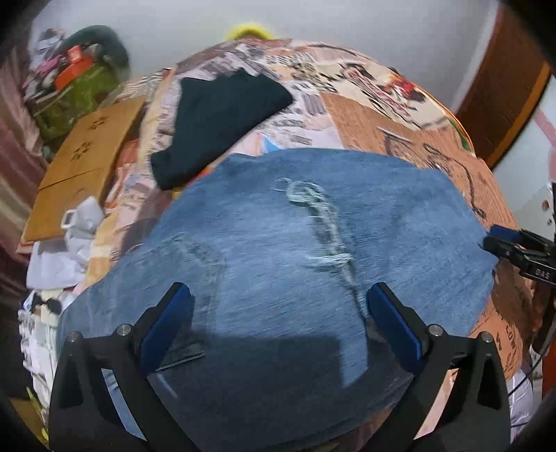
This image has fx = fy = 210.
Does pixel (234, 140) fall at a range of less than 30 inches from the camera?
Yes
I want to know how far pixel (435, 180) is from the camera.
Roughly 21 centimeters
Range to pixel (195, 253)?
Roughly 15 centimeters
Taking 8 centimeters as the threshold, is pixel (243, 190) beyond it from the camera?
Yes
